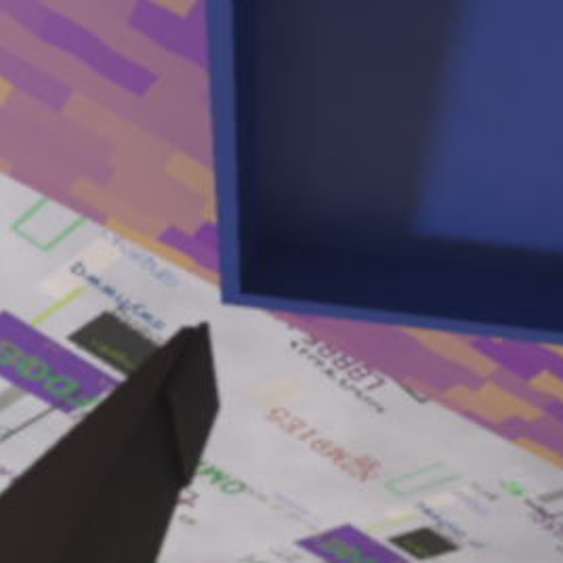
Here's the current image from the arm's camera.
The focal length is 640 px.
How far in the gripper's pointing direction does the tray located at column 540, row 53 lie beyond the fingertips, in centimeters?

roughly 6.2 cm

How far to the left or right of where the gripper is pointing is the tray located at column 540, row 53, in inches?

right by 1.3 in

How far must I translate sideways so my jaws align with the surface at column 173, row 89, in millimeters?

left by 56 mm

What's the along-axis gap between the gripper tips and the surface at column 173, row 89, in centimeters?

roughly 7.1 cm

